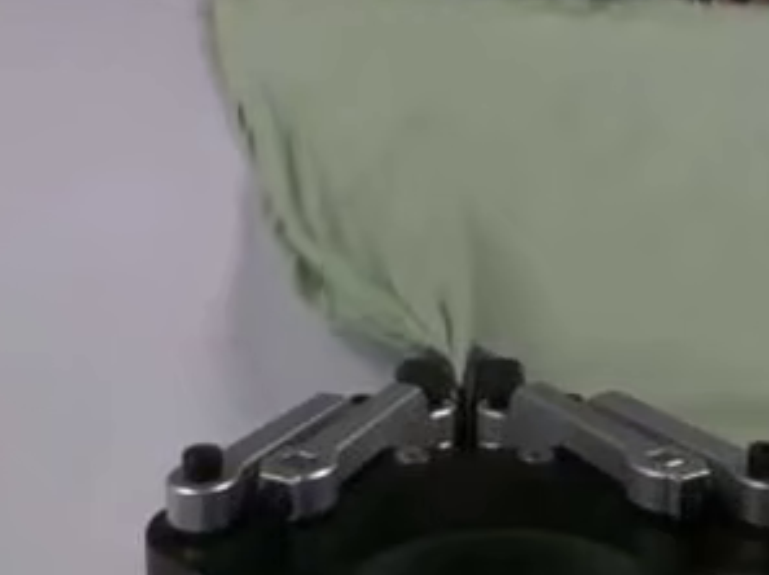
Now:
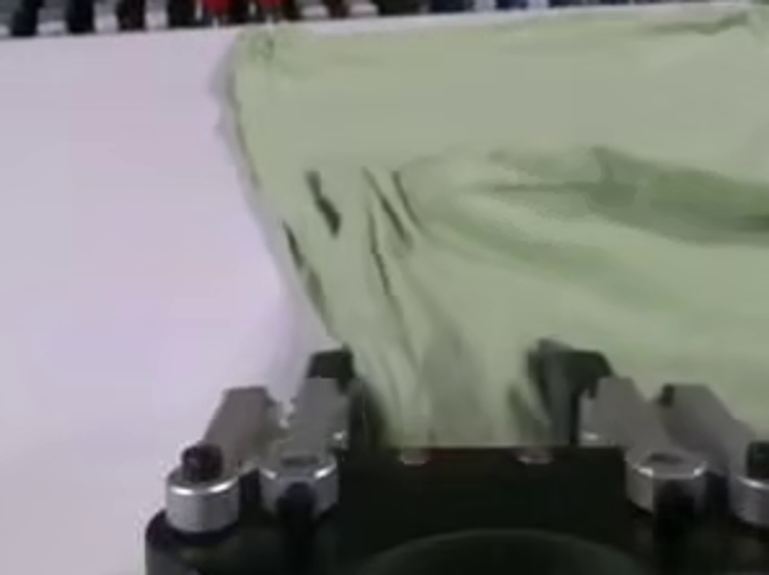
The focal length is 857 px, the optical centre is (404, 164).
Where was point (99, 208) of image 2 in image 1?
[80, 102]
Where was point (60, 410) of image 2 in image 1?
[57, 221]
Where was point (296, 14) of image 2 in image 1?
out of view
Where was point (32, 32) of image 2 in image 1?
out of view
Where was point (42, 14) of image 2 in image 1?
out of view
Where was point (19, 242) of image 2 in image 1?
[21, 118]
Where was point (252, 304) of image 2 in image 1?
[189, 172]
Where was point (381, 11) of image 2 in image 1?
out of view
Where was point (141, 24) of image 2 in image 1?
out of view
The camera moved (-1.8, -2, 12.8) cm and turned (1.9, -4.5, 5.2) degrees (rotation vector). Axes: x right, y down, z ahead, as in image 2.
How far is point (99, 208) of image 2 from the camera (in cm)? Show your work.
In image 1: (80, 102)
Lens distortion: small
Corrected for the turn = (80, 102) rotated by (-1.9, 4.5, -5.2) degrees = (152, 158)
Shift in x = 152 − 99 = 53 px
Pixels from centre = 152 − 404 = -252 px
Depth = (focal length × move right − pixels from centre × move ahead) / shift = (857 × (-1.8) − (-252) × 12.8) / 53 = (-1542.6 − (-3225.6)) / 53 = 1683 / 53 = 31.8 cm
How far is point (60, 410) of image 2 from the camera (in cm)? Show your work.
In image 1: (57, 221)
Lens distortion: small
Corrected for the turn = (57, 221) rotated by (-1.9, 4.5, -5.2) degrees = (140, 275)
Shift in y = 275 − 410 = -135 px
Pixels from centre = 275 − 164 = 111 px
Depth = (focal length × move down − pixels from centre × move ahead) / shift = (857 × (-2) − 111 × 12.8) / (-135) = (-1714 − 1420.8) / (-135) = -3134.8 / (-135) = 23.2 cm
